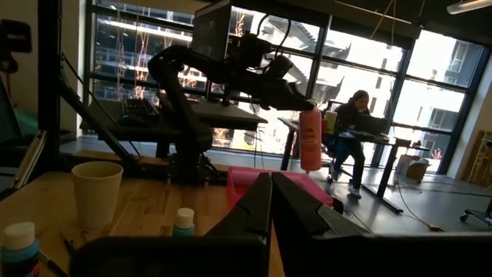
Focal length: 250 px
(1) Measure the sideways offset of the white cap at pixel x=19, y=231 from the jaws. I need it in millimeters.
Solution: 280 mm to the left
(2) In the approach direction, what's the distance between the fingertips and the white cap at pixel x=19, y=231? I need it in millimeters.
Solution: roughly 136 mm
